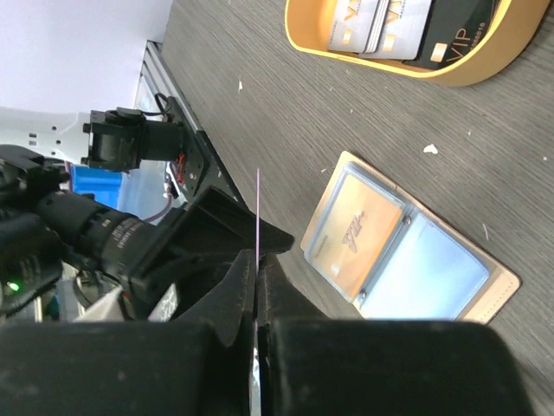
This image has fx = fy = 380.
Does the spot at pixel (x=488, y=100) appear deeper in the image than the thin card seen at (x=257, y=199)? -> no
